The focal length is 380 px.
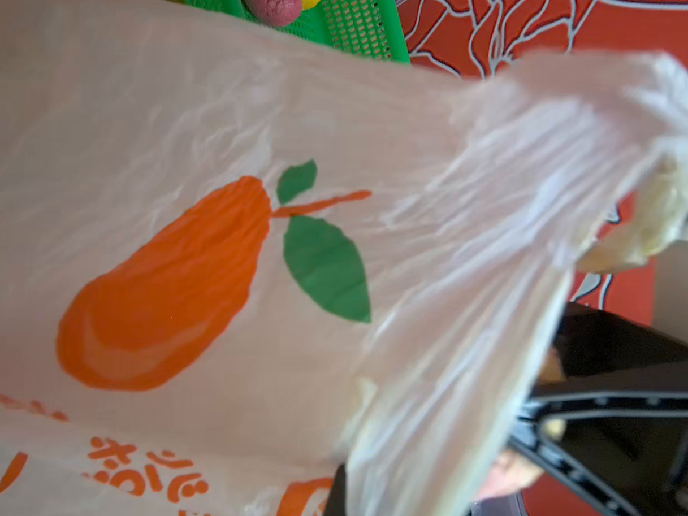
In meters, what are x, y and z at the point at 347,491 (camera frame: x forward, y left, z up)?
(0.080, -0.001, -0.047)

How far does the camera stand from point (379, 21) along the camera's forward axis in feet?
1.537

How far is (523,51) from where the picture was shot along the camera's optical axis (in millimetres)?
591

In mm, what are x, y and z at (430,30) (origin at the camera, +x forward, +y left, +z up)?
(671, -153, 373)

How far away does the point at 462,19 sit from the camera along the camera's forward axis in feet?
2.085

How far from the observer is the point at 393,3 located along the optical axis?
0.465m

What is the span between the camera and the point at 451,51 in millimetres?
655

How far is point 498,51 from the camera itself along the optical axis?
0.613 meters

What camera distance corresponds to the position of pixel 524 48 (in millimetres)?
589

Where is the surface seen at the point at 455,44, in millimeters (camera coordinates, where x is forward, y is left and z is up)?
(650, -191, 341)

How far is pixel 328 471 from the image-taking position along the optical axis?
0.404ft

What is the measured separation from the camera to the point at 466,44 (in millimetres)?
639
